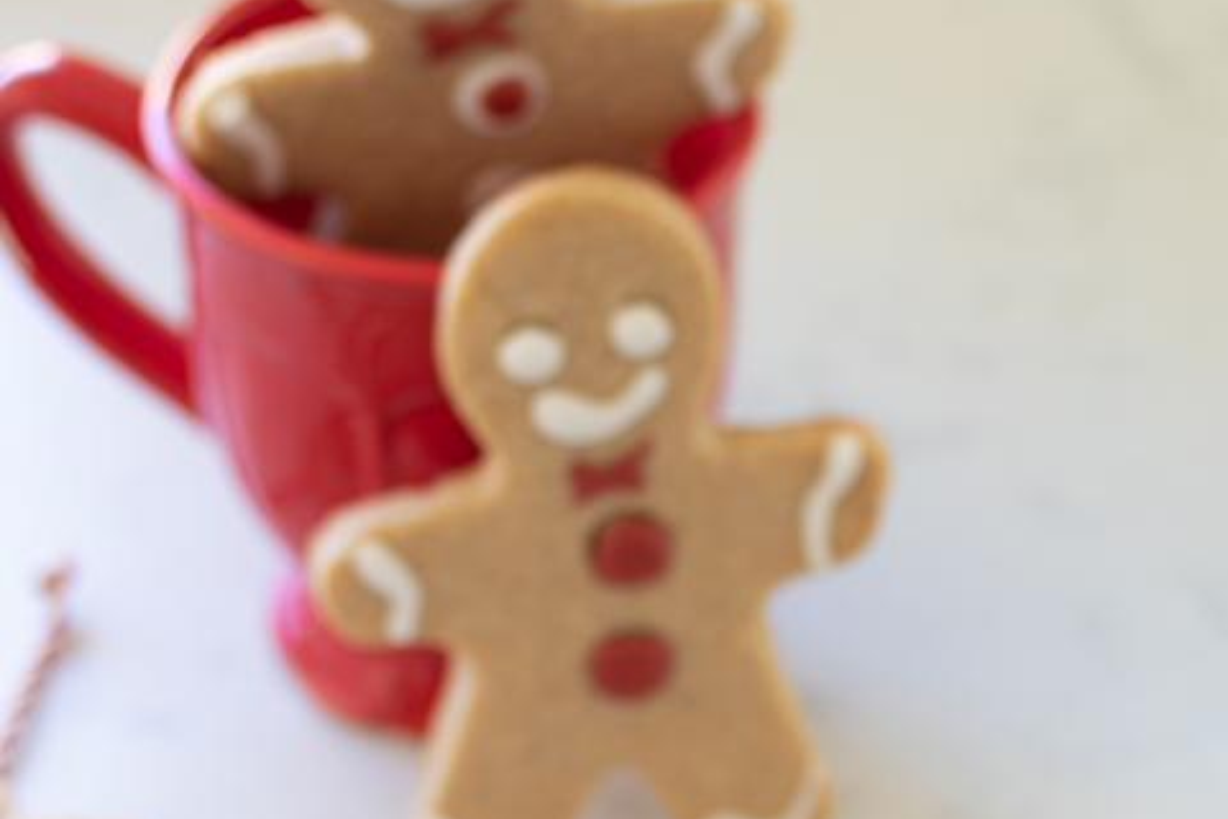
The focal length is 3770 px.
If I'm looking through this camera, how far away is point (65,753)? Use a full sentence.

The estimated depth of point (65,753) from the camera is 74.1 centimeters.

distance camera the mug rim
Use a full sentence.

The photo places the mug rim at a depth of 65.3 centimeters.

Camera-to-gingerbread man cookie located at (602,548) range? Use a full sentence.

The gingerbread man cookie located at (602,548) has a depth from the camera of 67.2 centimeters.

